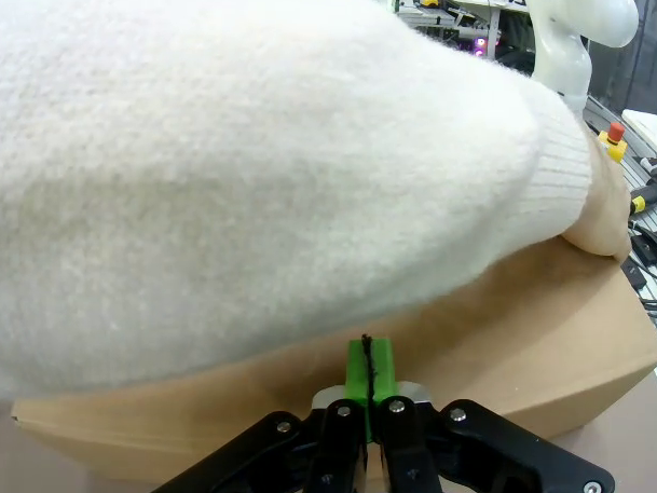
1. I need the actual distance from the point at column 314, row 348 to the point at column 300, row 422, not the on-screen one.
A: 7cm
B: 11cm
A
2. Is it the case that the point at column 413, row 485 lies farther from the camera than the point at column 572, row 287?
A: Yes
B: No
B
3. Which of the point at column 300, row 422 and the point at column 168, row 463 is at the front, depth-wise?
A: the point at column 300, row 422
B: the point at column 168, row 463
A
